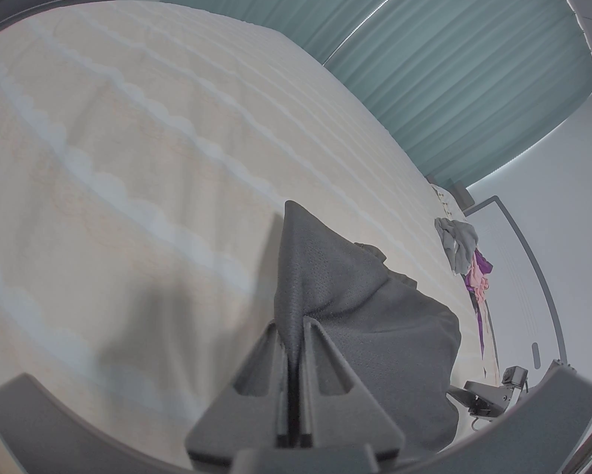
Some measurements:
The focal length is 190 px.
[request] depth check: the spot at pixel [417, 281] beyond the spot at pixel [156, 209]?
[reply] Yep
[request] Can you tell how far the spot at pixel [296, 59] is from the camera? A rough figure will do. Reply in plain English.
[reply] Roughly 0.53 meters.
[request] Can you tell how far the spot at pixel [427, 202] is from the camera? A rough figure will do. Reply in plain English.
[reply] It's 0.74 meters away.
[request] What's the as-the-crow-flies distance from the spot at pixel [384, 130] to the spot at pixel [156, 209]? A rough figure will do. Reply in plain English.
[reply] Around 1.22 meters.
[request] Give the depth of the spot at pixel [237, 216] relative to the camera. A rough figure will do. Reply in plain English.
[reply] 0.13 meters, roughly.
[request] Quick one: depth of the spot at pixel [384, 130]? A rough figure will do. Reply in plain English.
[reply] I'd estimate 0.97 meters.
[request] How far is it from the spot at pixel [296, 59] over to the spot at pixel [237, 216]? A rough figure will do. Reply in plain English.
[reply] It's about 0.73 meters.
